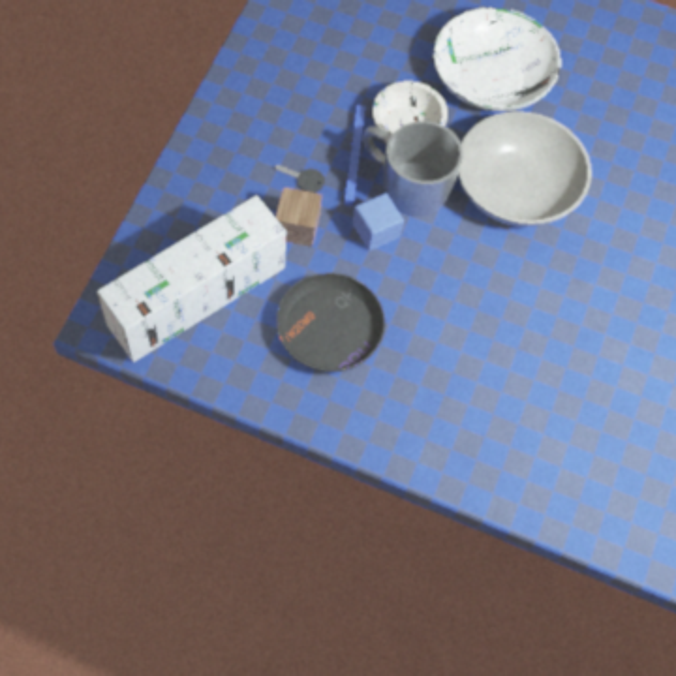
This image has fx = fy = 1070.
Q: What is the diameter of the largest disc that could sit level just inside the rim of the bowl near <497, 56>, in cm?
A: 12.7
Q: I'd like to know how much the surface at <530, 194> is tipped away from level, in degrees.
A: 0
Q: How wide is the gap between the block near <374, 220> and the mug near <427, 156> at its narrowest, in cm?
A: 0.7
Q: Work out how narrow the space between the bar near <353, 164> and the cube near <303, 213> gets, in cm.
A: 2.8
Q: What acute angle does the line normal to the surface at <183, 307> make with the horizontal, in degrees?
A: 1
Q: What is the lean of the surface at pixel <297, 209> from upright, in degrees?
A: 90
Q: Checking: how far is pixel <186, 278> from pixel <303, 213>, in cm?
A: 14.5
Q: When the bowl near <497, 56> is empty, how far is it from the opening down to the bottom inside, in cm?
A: 3.0
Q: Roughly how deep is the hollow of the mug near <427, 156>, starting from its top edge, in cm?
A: 6.2
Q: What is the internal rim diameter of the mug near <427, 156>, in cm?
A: 6.7
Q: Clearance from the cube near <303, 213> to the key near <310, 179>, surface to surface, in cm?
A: 2.3
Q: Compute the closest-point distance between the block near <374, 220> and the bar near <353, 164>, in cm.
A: 1.8
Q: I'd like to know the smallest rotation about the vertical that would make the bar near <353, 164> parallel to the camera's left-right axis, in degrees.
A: 84
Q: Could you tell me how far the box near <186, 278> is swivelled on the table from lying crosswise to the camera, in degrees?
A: 37
